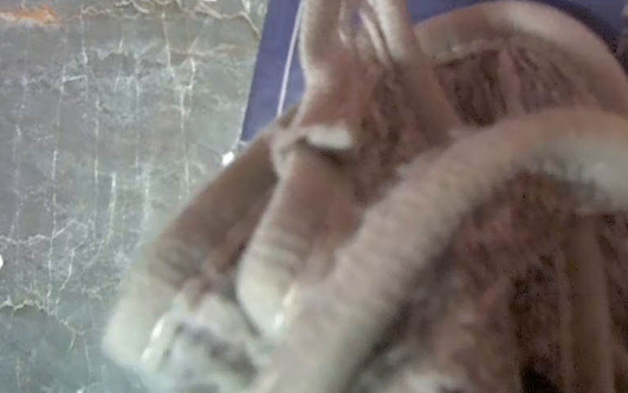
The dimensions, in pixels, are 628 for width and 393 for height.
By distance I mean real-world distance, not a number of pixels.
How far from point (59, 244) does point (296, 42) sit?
107 mm

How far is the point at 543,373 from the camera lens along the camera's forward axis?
0.076 m

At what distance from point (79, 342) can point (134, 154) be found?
55 mm

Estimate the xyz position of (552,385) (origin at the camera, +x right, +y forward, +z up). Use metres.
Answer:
(0.034, 0.076, -0.025)

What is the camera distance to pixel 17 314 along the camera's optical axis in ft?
0.672

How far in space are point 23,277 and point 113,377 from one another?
4.8cm

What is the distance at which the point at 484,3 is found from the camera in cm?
9.3

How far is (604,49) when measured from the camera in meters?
0.082

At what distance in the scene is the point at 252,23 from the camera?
14.3 centimetres

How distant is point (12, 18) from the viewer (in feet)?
0.661

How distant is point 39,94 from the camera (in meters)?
0.194

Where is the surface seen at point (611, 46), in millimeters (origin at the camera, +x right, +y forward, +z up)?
(51, 83, 24)

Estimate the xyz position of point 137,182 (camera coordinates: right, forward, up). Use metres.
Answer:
(-0.046, 0.170, 0.005)

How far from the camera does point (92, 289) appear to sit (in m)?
0.183

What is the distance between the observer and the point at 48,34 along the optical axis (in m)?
0.191

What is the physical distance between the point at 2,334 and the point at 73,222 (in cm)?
4.7
